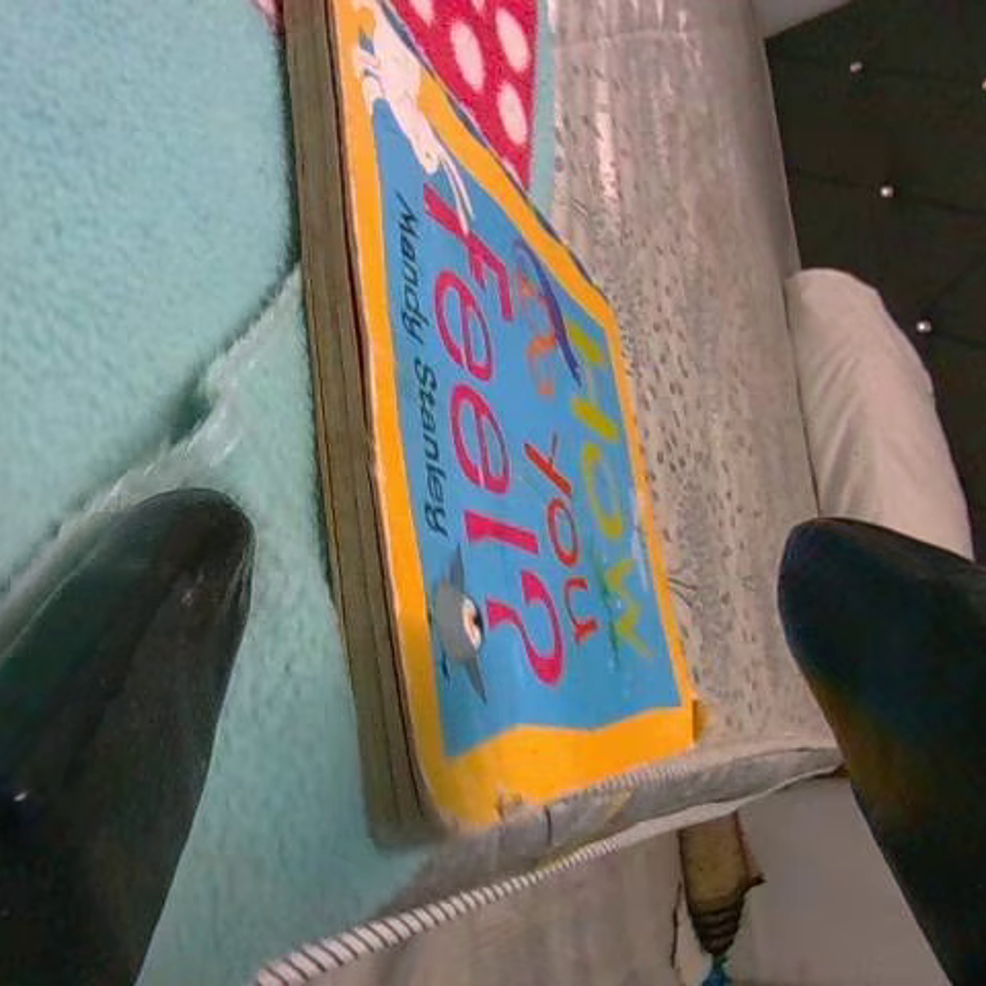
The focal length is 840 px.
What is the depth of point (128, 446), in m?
0.104
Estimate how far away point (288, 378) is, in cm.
12.9
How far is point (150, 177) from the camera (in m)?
0.117
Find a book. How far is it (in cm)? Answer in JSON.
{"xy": [512, 635], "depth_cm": 16.0}
